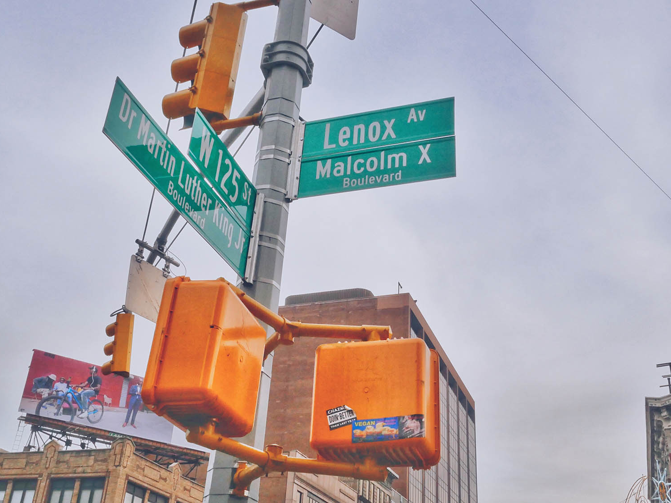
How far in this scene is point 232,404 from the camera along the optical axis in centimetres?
299

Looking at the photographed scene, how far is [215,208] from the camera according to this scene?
4832 mm

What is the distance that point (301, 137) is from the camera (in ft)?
18.8

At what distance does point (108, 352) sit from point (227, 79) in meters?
2.34

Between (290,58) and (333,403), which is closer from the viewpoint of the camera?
(333,403)

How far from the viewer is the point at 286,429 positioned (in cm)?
6988

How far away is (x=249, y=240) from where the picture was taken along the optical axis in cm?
506

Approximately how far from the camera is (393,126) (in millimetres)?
5889

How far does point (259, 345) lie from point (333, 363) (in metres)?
0.57

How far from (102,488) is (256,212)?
139 ft

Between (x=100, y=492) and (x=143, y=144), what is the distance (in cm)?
4295

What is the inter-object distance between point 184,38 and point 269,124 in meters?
1.33

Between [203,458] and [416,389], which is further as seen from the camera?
[203,458]

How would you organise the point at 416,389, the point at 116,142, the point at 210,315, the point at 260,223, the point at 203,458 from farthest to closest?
the point at 203,458
the point at 260,223
the point at 116,142
the point at 416,389
the point at 210,315

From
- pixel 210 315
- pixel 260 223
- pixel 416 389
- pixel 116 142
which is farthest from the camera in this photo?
pixel 260 223

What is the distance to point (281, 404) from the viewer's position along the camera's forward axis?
237ft

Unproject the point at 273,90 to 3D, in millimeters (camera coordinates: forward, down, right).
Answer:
(5749, -1306, -505)

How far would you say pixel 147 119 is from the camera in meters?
4.39

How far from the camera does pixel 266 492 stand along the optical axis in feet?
165

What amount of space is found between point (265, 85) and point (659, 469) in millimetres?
33290

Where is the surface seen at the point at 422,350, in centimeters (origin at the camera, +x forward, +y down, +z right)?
(358, 50, 44)

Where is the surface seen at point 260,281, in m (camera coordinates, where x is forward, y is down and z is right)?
(4.91, 0.20, -0.52)
